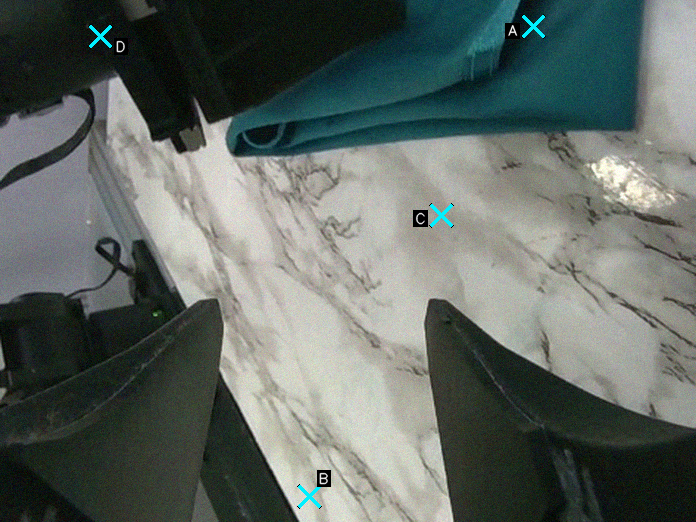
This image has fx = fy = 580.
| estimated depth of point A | 18 cm |
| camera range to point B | 36 cm |
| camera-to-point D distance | 16 cm |
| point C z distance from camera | 23 cm |
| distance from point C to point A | 8 cm |
